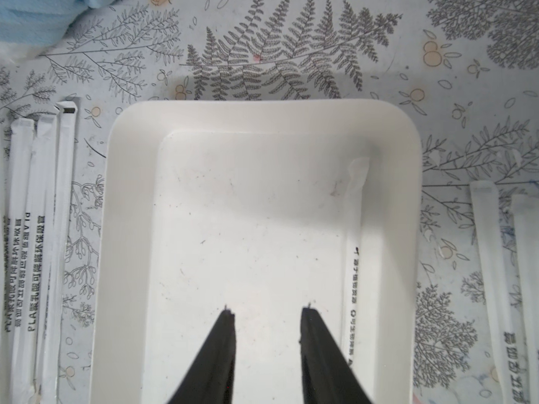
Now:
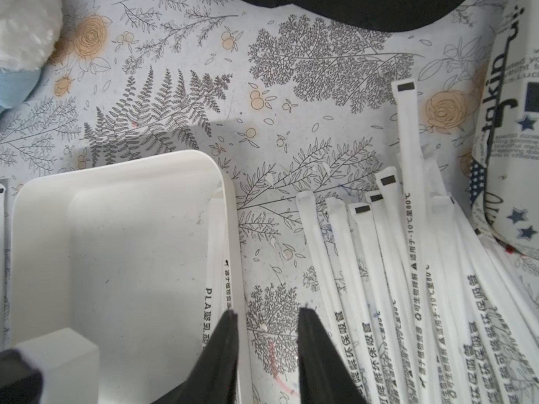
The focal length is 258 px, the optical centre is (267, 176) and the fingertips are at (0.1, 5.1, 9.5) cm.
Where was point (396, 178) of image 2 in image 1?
out of view
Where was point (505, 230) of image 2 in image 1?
out of view
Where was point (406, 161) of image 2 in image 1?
out of view
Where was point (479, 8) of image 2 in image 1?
out of view
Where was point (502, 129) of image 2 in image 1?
out of view
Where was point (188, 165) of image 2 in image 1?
[336, 120]
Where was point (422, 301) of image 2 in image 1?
out of view
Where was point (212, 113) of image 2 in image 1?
[367, 60]
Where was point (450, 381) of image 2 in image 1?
out of view
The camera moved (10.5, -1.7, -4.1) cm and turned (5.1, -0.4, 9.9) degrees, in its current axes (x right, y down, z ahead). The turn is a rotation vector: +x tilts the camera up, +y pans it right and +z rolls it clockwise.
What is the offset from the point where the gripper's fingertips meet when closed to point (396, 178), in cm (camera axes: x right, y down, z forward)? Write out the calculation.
In image 1: out of view, so can't triangulate
Estimated depth: about 17.7 cm
Right of the camera = (x - centre x) * depth / focal length = (396 - 267) * 17.7 / 258 = 8.8 cm
Down from the camera = (y - centre y) * depth / focal length = (178 - 176) * 17.7 / 258 = 0.1 cm
From the fingertips = (right, down, depth) - fingertips = (8.8, 0.1, 17.7) - (0.1, 5.1, 9.5) = (8.7, -5.0, 8.2) cm
Would closing now pinch that exact spot? no
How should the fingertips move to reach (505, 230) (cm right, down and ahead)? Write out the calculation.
In image 1: out of view, so can't triangulate
Estimated depth: about 14.9 cm
Right of the camera: about 13.8 cm
Down from the camera: about 2.9 cm
From the fingertips = (right, down, depth) - fingertips = (13.8, 2.9, 14.9) - (0.1, 5.1, 9.5) = (13.7, -2.2, 5.4) cm
Would closing now pinch that exact spot? no
